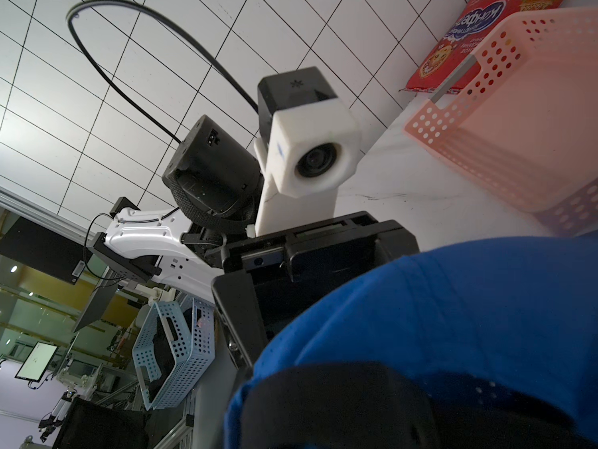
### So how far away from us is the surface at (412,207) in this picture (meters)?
Around 0.554 m.

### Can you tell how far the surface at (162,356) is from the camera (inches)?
About 33.3 in.

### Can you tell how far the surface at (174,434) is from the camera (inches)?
That's 29.9 in.

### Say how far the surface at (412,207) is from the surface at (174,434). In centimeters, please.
I'd say 88.8 cm.

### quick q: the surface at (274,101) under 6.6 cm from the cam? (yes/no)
No

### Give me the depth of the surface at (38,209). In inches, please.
Depth: 24.4 in.

